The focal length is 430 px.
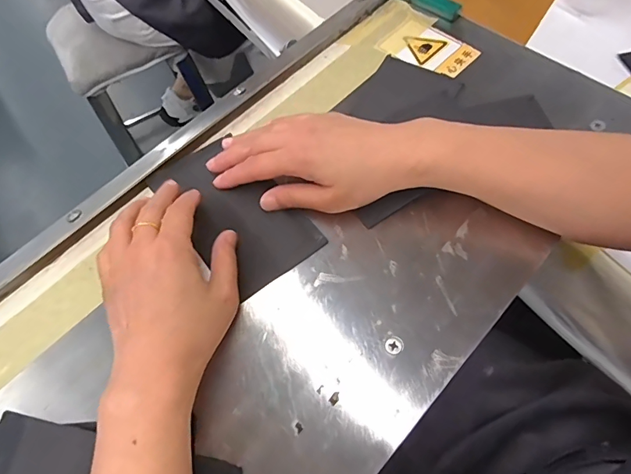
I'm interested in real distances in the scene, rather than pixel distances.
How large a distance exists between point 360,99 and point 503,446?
1.296ft

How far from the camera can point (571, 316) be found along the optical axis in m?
0.52

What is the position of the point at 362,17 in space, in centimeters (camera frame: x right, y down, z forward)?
(4.9, -22.8, 45.3)

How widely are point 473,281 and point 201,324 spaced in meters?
0.19

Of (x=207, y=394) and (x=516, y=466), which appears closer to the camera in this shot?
(x=207, y=394)

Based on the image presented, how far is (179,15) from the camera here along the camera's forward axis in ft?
3.29

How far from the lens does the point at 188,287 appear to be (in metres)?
0.26

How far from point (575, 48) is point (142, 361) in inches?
28.19

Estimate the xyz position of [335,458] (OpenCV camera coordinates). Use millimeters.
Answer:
(13, 139, 261)

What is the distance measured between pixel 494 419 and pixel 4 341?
0.47 m

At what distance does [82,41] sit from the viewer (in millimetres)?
1072

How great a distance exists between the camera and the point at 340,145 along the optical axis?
30.4cm

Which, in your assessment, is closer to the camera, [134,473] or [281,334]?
[134,473]

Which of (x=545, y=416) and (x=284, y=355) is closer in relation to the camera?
(x=284, y=355)

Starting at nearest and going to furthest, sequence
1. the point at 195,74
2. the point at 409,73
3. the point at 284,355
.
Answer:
the point at 284,355 < the point at 409,73 < the point at 195,74

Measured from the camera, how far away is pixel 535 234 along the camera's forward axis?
319 mm

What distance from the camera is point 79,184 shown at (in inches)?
69.00

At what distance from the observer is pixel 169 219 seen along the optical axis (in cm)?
28.5

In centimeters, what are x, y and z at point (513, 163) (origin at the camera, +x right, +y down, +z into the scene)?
(13.9, -5.1, 29.8)

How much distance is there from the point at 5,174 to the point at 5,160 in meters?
0.10

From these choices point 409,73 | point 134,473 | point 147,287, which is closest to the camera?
point 134,473

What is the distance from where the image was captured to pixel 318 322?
301 mm

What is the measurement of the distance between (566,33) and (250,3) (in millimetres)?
536
